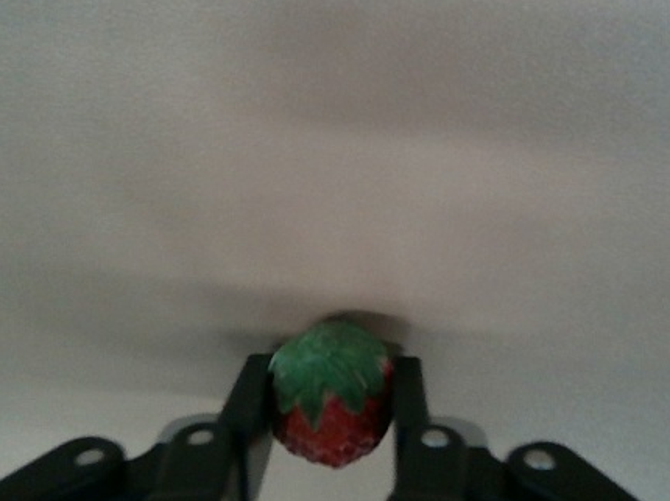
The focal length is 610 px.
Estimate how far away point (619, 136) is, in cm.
13.6
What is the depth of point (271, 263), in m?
0.150
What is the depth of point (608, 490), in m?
0.101
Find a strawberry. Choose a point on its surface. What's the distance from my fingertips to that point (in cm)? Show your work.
Where the fingertips would meet: pixel (336, 392), depth: about 16.4 cm
Strawberry: pixel (332, 372), depth: about 13.8 cm
Forward = object depth - fingertip depth = 13.8 - 16.4 = -2.6 cm
Right of the fingertips: about 0.1 cm
Down from the fingertips: about -1.4 cm
Straight-line distance = sqrt(forward^2 + right^2 + down^2) = sqrt((-2.6)^2 + 0.1^2 + (-1.4)^2) = 3.0 cm
